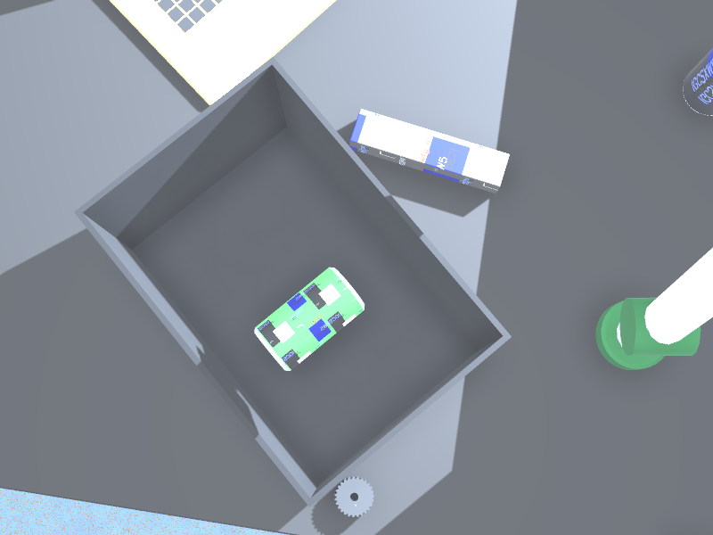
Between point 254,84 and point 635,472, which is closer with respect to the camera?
point 254,84

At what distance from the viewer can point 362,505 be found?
3.729ft

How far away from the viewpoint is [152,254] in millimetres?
1203

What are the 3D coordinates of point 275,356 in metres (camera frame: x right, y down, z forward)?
(-0.093, 0.102, 1.121)

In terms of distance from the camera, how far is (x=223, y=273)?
1199 millimetres

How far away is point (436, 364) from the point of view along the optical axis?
1.181 metres

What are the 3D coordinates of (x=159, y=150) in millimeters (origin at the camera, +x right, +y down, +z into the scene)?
(-202, -121, 1000)

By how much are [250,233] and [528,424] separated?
41.3 cm

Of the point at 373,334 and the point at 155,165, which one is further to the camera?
the point at 373,334

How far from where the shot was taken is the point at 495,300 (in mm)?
1196

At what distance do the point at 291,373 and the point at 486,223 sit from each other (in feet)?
0.996

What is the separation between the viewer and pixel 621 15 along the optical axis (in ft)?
4.111

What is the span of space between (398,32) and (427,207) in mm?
232

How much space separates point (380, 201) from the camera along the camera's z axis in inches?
40.59

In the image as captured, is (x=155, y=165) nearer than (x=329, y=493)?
Yes

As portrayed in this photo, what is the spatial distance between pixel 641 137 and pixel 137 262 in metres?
0.643

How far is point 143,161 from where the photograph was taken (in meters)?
0.998

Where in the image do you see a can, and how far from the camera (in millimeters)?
(309, 318), 1124 millimeters
